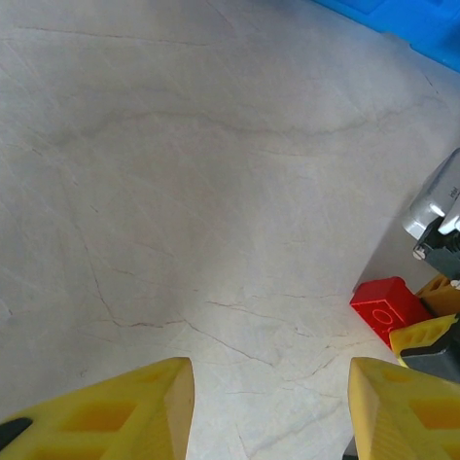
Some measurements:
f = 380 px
Q: Does the right half of the photo contain more or less of the blue bin @ 449,31 than the left half?
A: more
Q: If only the left half of the picture were kept, would the part of the blue bin @ 449,31 be cropped out?
A: yes
